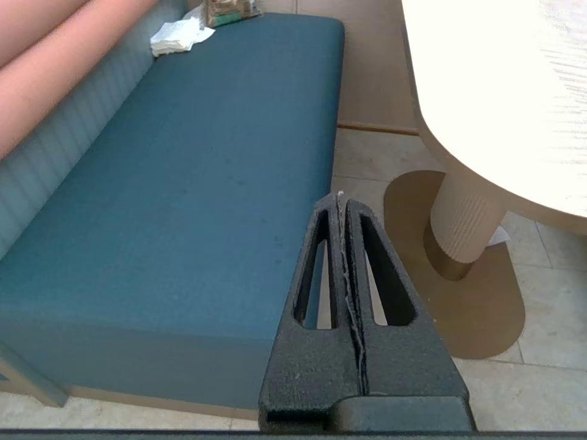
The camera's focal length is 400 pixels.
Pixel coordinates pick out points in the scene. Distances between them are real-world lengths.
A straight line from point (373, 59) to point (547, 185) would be 1.231m long.
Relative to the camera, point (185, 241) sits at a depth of 0.659m.
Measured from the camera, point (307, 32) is 1.219m away.
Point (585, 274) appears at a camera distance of 1.187m.
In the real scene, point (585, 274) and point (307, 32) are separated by 1.139m, point to point.
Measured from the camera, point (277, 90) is 0.983m away.
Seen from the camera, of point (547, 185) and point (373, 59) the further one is point (373, 59).
